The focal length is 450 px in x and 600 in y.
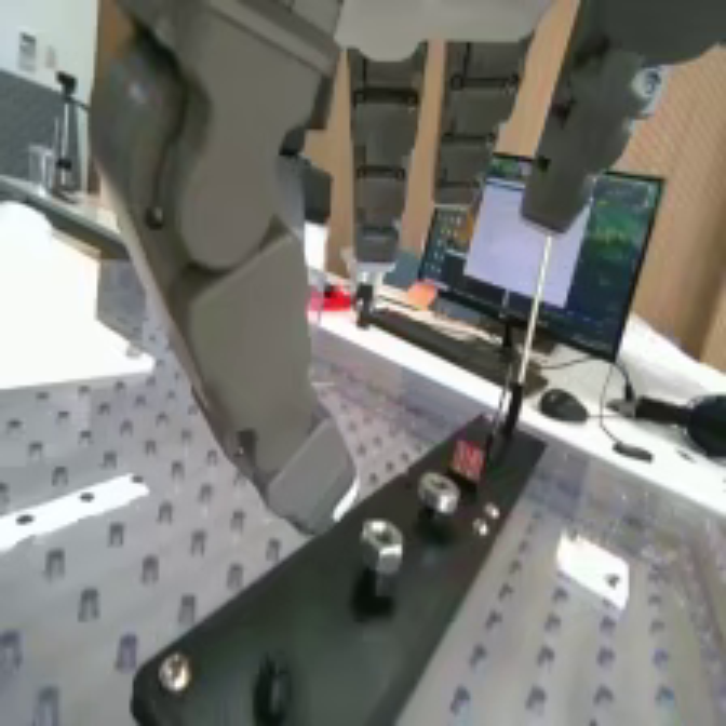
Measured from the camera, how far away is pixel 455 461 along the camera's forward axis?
1.027ft

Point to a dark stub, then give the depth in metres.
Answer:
(273, 688), 0.140 metres

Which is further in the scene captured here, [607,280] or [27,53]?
[27,53]

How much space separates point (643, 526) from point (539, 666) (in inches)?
8.27

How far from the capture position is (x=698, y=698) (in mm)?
206

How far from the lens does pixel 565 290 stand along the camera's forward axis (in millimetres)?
1077

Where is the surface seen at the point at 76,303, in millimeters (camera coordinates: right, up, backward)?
(-210, 32, -318)

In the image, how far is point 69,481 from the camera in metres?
0.218

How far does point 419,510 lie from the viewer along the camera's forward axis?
26.5cm

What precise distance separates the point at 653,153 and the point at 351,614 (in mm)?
2938

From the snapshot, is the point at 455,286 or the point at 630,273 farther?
the point at 455,286

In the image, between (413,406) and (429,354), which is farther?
(429,354)

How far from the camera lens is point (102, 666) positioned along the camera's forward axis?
0.146 metres

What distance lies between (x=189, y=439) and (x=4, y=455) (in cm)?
9.2

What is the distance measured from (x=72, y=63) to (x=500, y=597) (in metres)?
4.894

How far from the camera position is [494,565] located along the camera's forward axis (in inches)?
9.97

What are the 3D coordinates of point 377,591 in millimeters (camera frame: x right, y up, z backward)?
(4, -76, -194)

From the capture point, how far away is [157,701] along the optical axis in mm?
132
